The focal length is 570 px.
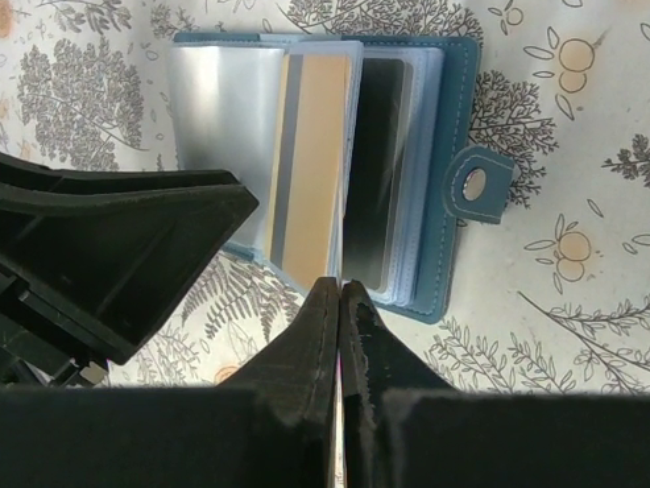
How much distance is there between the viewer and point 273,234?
24.3 cm

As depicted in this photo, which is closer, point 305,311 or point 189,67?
point 305,311

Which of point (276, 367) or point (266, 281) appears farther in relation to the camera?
point (266, 281)

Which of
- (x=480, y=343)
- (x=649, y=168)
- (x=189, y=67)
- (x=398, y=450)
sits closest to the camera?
(x=398, y=450)

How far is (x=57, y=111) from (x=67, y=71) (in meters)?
0.030

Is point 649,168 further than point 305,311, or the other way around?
point 649,168

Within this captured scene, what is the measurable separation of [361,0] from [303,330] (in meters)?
0.157

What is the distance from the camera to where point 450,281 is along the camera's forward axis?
0.211 m

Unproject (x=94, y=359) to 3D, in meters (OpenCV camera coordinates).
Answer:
(-0.086, 0.043, 0.217)

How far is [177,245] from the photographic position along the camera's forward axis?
0.229 metres

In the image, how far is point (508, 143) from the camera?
0.620 ft

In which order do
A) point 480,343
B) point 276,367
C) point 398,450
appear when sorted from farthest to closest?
point 480,343, point 276,367, point 398,450

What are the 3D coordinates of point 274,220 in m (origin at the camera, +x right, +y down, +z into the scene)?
(-0.021, -0.010, 0.242)

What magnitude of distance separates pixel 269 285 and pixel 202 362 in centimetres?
7.4

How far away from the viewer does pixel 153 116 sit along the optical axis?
311 millimetres

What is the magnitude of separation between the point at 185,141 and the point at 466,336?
157 millimetres

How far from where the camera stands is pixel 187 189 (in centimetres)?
23.1

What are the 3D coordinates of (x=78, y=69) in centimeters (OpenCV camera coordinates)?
(-15.3, -10.8, 35.4)

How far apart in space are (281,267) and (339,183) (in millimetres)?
54

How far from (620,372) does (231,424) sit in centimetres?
17.7

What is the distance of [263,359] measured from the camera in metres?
0.093

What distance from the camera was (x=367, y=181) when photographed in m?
0.212

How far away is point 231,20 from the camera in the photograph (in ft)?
0.862
